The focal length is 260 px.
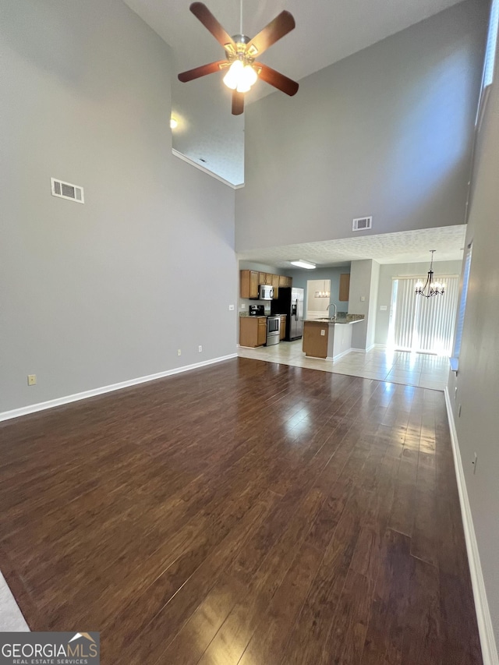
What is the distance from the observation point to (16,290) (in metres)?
2.91

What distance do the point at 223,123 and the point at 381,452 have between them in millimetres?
6605

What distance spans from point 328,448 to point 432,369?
4317 millimetres

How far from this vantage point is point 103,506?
68.2 inches

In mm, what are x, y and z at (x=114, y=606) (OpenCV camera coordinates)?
(-598, 1211, 1154)

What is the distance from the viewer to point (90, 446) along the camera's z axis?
2.45 m

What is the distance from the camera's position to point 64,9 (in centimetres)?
306

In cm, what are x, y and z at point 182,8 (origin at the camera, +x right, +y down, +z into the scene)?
(-94, -458, 368)

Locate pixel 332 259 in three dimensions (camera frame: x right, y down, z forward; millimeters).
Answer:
(2215, -1955, 6961)

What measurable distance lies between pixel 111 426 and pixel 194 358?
2513mm

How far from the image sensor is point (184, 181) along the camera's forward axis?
4719 mm

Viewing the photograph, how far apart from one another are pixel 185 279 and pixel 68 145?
2363mm

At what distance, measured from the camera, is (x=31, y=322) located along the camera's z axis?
3.04 m

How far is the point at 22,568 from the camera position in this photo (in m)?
1.32

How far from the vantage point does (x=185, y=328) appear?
5004 mm

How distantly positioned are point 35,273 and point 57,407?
1.65m

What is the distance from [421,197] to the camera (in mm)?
3934

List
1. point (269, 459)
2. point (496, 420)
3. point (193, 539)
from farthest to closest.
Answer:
1. point (269, 459)
2. point (193, 539)
3. point (496, 420)

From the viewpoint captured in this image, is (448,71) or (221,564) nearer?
(221,564)

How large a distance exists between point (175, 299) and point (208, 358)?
1513 millimetres

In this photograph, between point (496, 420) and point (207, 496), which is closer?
point (496, 420)

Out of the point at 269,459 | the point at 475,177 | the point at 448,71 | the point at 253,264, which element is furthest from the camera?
the point at 253,264
